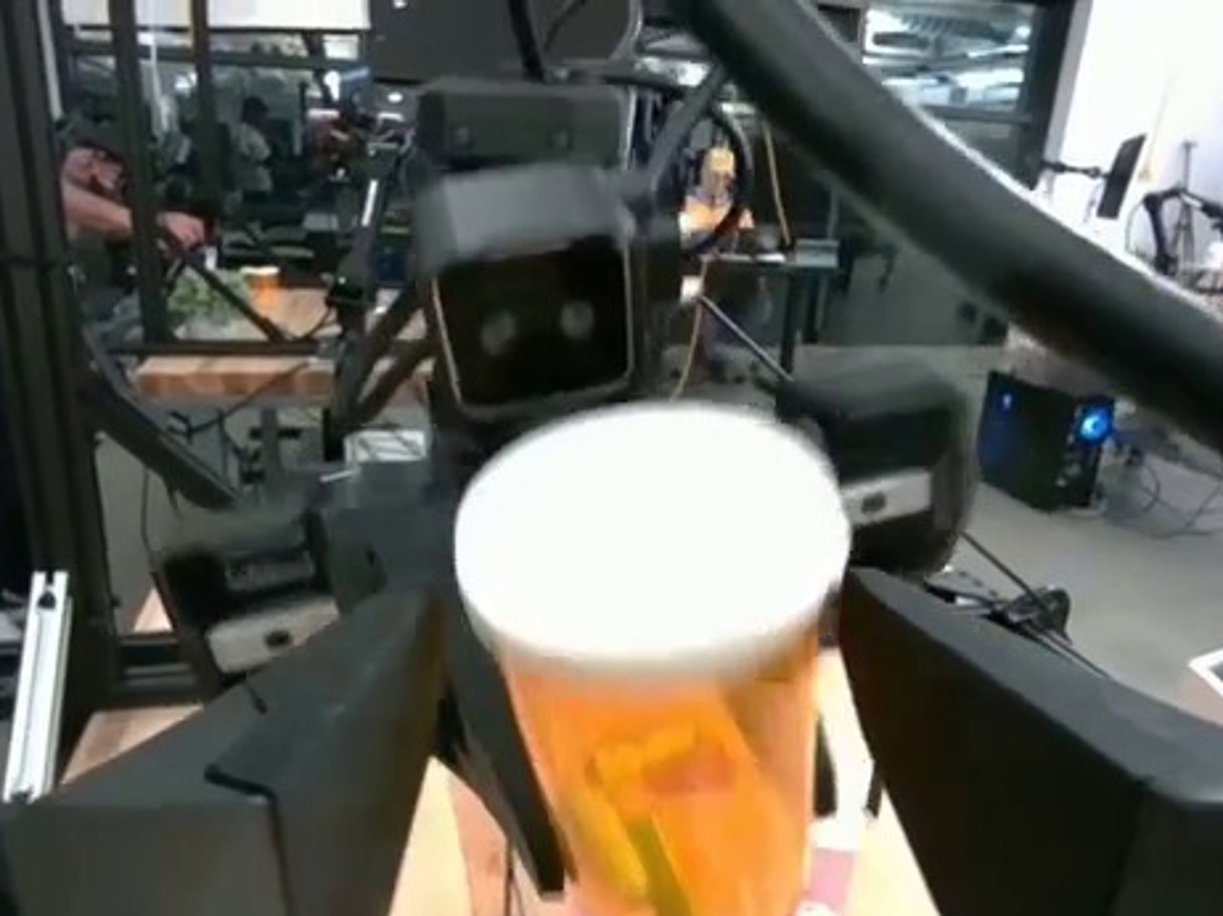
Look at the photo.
how wide the white cap at x=652, y=528 is?
a) 2.6 cm
b) 4.4 cm
c) 1.5 cm

b

Give the depth of the white cap at x=652, y=528 relative to the camera.
a) 45.2 cm
b) 21.0 cm
c) 9.7 cm

c

